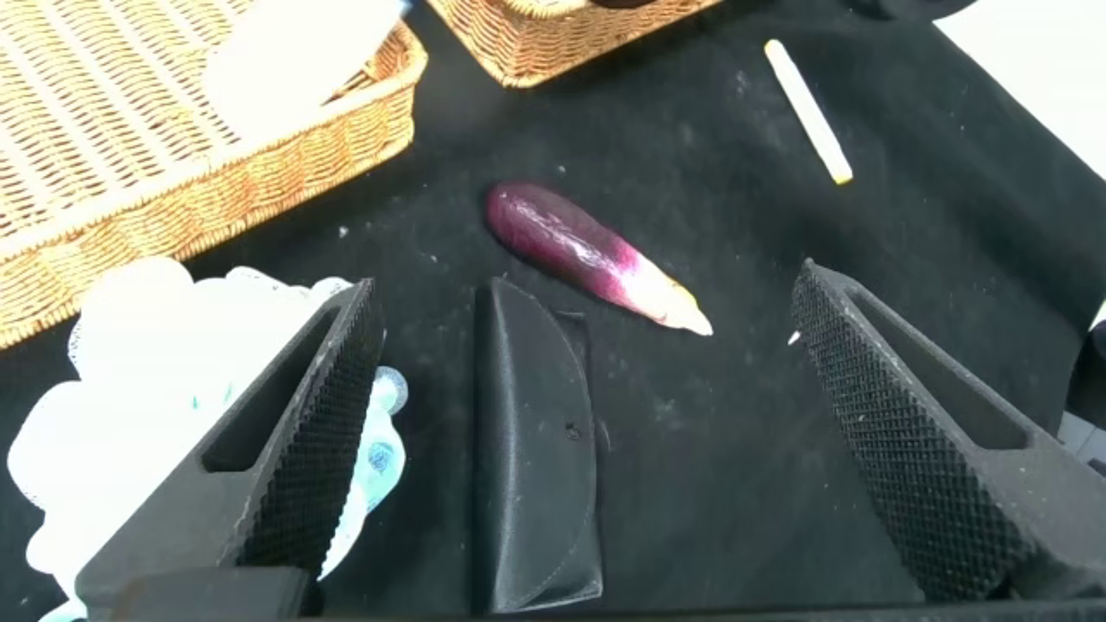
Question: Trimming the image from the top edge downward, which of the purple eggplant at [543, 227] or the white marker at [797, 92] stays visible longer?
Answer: the purple eggplant

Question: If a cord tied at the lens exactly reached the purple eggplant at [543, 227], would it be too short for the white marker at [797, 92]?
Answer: yes

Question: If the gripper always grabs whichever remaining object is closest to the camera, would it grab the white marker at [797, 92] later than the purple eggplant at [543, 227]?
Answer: yes

